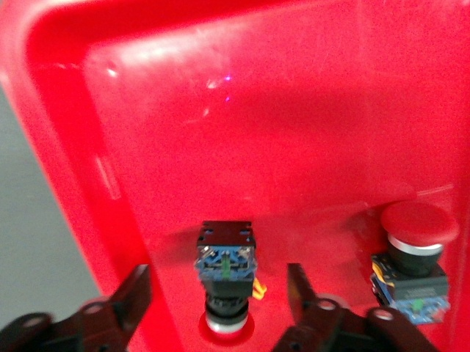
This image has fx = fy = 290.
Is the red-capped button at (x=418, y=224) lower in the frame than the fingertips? No.
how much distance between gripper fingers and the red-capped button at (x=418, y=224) ~122 millimeters.
